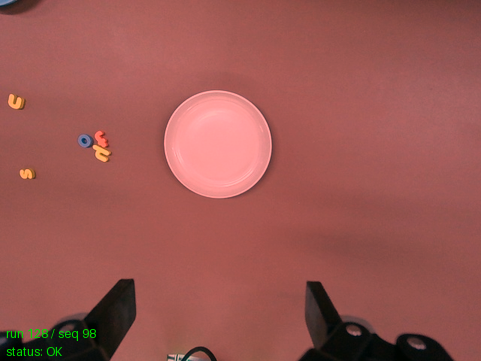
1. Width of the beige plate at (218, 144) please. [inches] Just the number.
7.9
